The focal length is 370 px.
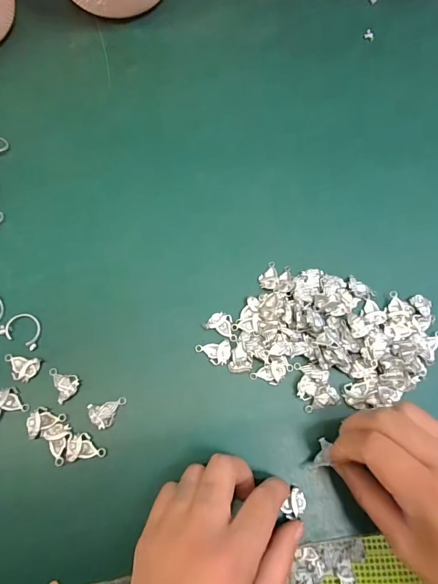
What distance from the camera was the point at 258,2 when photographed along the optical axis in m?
0.375

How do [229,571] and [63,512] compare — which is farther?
[63,512]

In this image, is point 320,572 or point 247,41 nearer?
point 320,572

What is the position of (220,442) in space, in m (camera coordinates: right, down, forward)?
(0.000, 0.095, 0.237)

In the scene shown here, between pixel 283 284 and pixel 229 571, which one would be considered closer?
pixel 229 571

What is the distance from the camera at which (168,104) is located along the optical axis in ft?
1.052

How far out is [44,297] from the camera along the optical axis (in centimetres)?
25.7

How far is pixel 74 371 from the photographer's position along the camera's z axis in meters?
0.243

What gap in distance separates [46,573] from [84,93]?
0.356m

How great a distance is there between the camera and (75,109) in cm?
31.7

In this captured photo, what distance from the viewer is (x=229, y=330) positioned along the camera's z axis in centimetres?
25.3

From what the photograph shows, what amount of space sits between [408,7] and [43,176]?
1.320 ft

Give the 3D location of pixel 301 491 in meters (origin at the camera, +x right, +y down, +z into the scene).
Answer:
(0.049, 0.119, 0.227)

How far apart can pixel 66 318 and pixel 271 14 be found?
1.205 ft

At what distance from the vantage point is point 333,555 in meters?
0.314

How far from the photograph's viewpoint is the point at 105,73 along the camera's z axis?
33.2 centimetres

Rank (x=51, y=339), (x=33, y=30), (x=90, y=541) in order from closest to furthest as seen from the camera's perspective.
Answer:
(x=90, y=541) → (x=51, y=339) → (x=33, y=30)

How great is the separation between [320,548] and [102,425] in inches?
8.59

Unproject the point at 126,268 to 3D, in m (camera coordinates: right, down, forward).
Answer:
(-0.070, -0.018, 0.276)

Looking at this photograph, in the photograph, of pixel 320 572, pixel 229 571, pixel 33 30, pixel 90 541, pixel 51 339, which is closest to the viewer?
pixel 229 571

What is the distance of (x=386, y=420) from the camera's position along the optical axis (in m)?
0.195

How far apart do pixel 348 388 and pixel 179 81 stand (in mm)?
299
